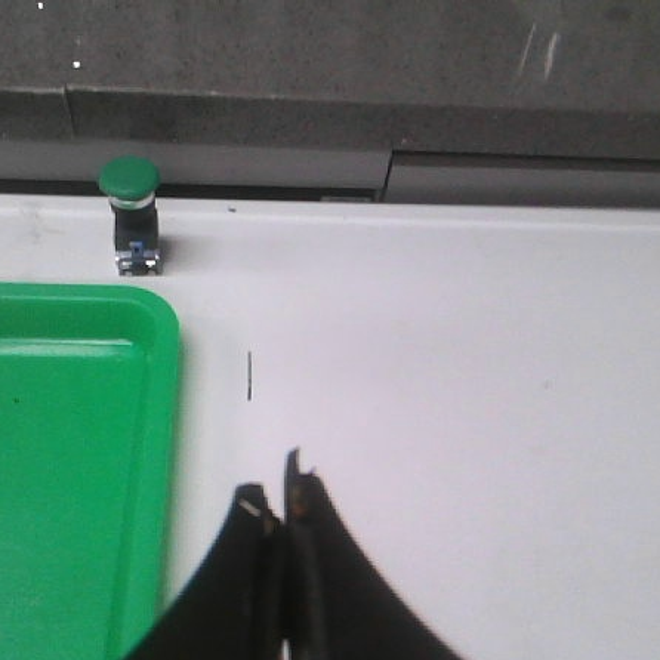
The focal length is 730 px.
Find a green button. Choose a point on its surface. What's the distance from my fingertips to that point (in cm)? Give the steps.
Where the fingertips would meet: at (286, 538), depth ~ 11.7 cm
Green button: at (129, 178), depth ~ 45.1 cm
Forward = object depth - fingertip depth = 45.1 - 11.7 = 33.4 cm
Right of the fingertips ~ -8.9 cm
Down from the fingertips ~ -13.1 cm
Straight-line distance = sqrt(forward**2 + right**2 + down**2) = sqrt(33.4**2 + (-8.9)**2 + (-13.1)**2) = 37.0 cm
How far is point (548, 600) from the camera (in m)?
0.372
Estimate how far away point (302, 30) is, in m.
0.538
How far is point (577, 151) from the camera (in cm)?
51.6
